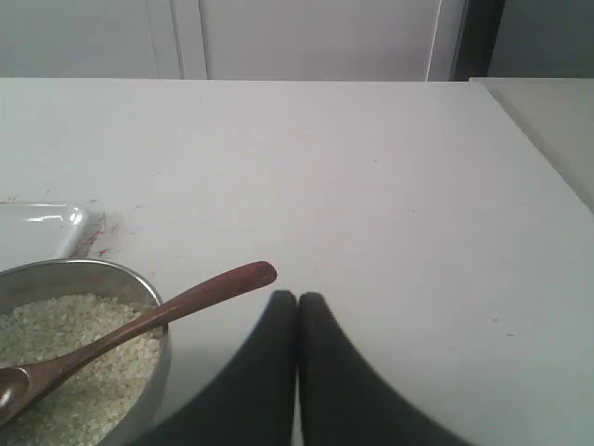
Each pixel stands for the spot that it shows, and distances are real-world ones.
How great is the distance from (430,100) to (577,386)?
0.489 metres

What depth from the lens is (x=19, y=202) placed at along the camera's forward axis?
0.474 meters

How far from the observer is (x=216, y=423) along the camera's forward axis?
0.060m

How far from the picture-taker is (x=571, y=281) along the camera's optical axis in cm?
38.3

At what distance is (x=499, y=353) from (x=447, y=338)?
0.115 feet

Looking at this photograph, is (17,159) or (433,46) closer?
(17,159)

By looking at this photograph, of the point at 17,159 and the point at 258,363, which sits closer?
the point at 258,363

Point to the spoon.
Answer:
(214, 291)

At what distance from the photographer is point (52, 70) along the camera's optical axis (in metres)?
1.151

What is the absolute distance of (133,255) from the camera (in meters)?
0.406

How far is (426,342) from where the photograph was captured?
0.329m

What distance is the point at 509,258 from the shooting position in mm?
404

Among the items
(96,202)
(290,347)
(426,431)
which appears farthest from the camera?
(96,202)

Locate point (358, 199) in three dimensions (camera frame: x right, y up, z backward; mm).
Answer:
(66, 3, -481)

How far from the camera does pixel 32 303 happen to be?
28.5cm

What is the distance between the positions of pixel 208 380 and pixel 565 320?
35.7cm

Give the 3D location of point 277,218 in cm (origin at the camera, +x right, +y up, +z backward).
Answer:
(-1.9, -1.6, -45.1)

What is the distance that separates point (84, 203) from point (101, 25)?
0.791m
